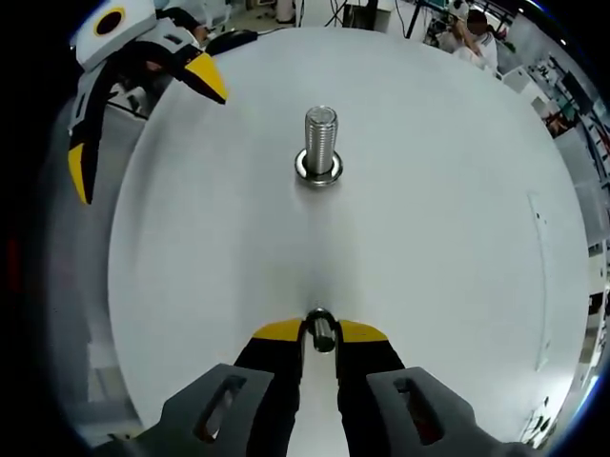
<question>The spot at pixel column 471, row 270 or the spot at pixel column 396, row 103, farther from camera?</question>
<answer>The spot at pixel column 396, row 103</answer>
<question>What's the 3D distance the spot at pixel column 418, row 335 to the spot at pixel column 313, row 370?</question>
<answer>87 millimetres</answer>
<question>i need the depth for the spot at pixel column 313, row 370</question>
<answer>124 millimetres</answer>
